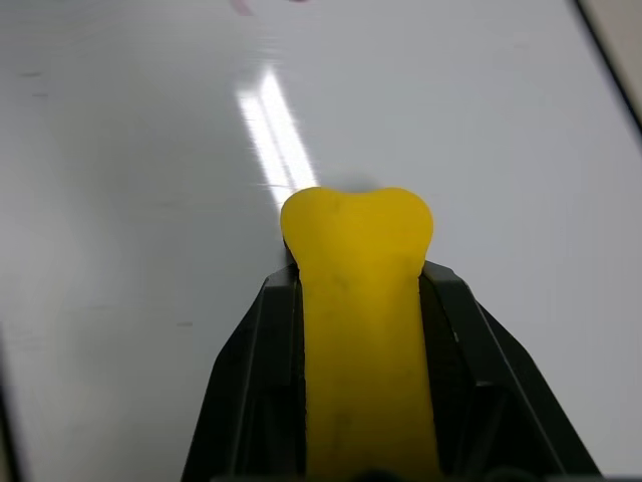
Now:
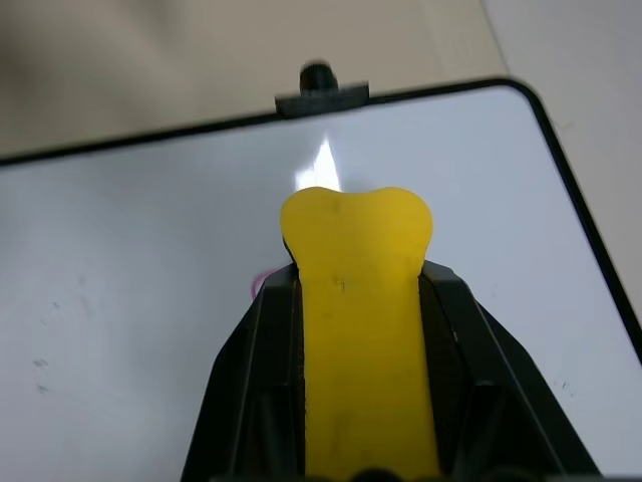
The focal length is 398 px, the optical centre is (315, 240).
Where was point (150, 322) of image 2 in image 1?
[132, 42]
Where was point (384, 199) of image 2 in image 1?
moved
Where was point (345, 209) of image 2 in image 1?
moved
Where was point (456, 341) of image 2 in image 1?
on the gripper
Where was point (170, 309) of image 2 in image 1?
[149, 29]
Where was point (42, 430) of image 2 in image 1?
[41, 148]
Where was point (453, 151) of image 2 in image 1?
out of view
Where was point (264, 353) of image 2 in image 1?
on the gripper
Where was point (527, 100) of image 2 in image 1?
out of view
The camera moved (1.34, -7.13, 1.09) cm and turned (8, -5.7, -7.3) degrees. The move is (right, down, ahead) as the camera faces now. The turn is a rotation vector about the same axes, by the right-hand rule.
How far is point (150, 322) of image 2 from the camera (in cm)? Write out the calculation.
Match in image 1: (132, 42)
Lens distortion: small
Corrected for the turn = (132, 42) rotated by (-8, 5.7, 7.3) degrees = (207, 96)
Disparity in y = 96 − 322 = -226 px
Pixels from centre = 96 − 240 = -144 px
Depth = (focal length × move down − pixels from centre × move ahead) ÷ disparity = (398 × (-7.13) − (-144) × 1.09) ÷ (-226) = (-2837.74 − (-156.96)) ÷ (-226) = -2680.78 ÷ (-226) = 11.9 cm
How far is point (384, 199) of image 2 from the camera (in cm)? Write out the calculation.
Match in image 1: it moved, so can't triangulate
Depth ≈ 9.6 cm
